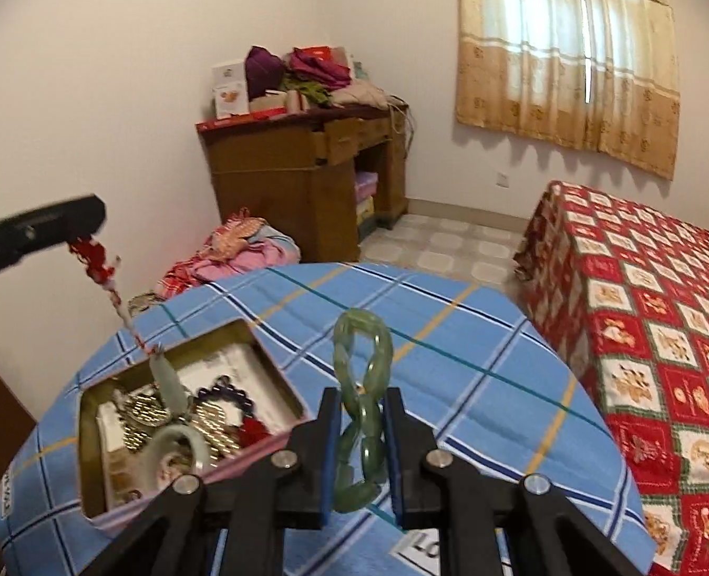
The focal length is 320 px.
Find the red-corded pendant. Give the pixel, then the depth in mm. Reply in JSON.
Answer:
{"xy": [170, 379], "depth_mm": 183}

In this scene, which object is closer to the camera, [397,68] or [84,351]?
[84,351]

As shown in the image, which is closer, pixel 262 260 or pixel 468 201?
pixel 262 260

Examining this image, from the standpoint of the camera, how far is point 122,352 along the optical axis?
314mm

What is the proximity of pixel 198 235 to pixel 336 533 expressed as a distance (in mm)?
1444

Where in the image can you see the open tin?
[104,514]

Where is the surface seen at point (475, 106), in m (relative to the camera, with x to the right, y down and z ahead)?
(0.725, -1.121, 1.649)

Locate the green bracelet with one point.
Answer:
[362,371]

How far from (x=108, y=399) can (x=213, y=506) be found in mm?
291

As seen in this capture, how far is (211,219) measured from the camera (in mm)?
1410

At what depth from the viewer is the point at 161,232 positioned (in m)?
1.163

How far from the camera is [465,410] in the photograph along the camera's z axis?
0.792 ft

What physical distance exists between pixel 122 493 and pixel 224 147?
1362 mm

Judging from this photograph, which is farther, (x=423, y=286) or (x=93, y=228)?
(x=423, y=286)

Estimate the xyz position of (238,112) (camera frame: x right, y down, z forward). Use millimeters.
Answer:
(-487, -751, 1159)

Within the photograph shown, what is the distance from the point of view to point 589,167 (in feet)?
5.031

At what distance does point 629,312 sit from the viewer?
344 mm

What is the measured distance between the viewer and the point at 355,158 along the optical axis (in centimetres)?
180.5

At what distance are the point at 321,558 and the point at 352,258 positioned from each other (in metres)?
1.480

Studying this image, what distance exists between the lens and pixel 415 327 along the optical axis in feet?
1.086

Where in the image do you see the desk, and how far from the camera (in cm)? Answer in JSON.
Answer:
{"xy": [472, 377], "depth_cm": 26.7}
